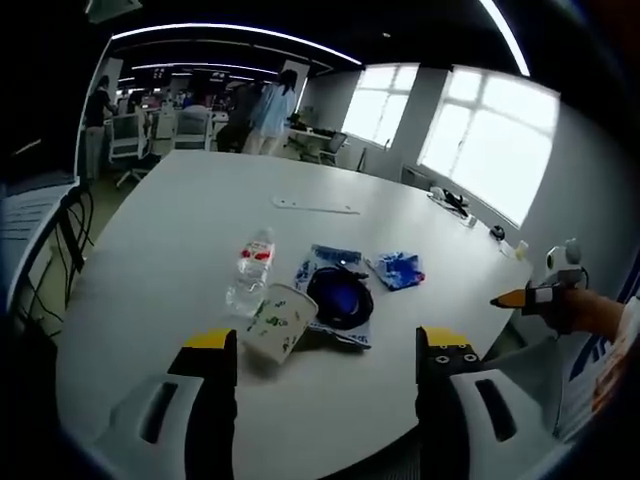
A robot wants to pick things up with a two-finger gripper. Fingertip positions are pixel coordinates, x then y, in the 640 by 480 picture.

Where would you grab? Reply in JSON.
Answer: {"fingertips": [[249, 299], [315, 336]]}

